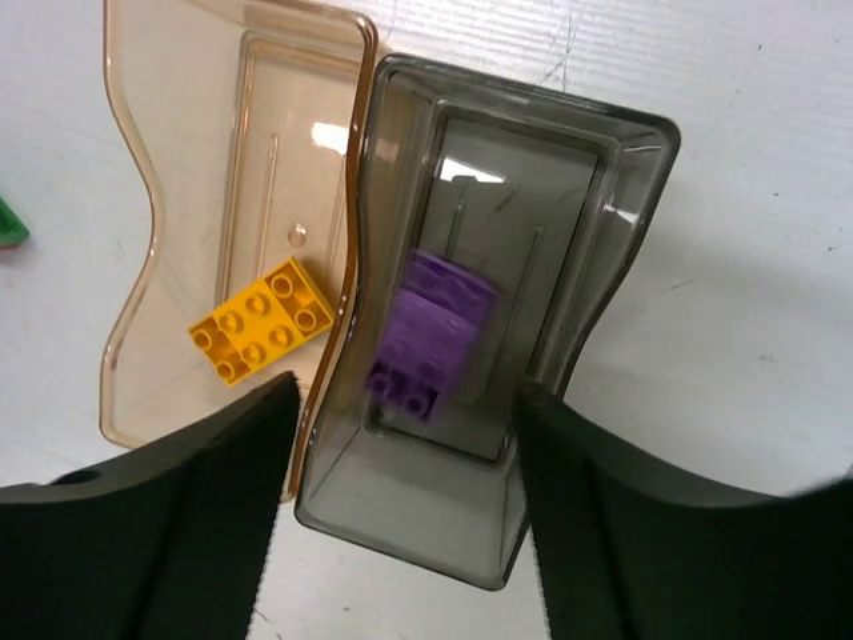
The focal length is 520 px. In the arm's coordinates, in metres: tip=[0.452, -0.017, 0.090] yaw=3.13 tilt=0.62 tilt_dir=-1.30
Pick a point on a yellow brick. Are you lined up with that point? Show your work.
Yellow brick: at (280, 312)
Going straight down, the gripper lands at: (433, 338)
Gap right in the picture ≈ -0.066 m
Gap up in the picture ≈ 0.003 m
Picture right, in the arm's axes = (cos(yaw), sin(yaw)) = (cos(3.13), sin(3.13)) = (-1.000, 0.012)
Picture up, in the arm's axes = (-sin(yaw), cos(yaw)) = (-0.012, -1.000)
Move = gap right × picture right + gap up × picture up = -0.066 × (-1.000, 0.012) + 0.003 × (-0.012, -1.000) = (0.066, -0.004) m
Target = tip + move = (0.452, -0.017) + (0.066, -0.004) = (0.518, -0.021) m
Length of the move = √(0.066² + (-0.004)²) = 0.066 m
Lined up (within 0.02 m)? 0.066 ≥ 0.02, so no
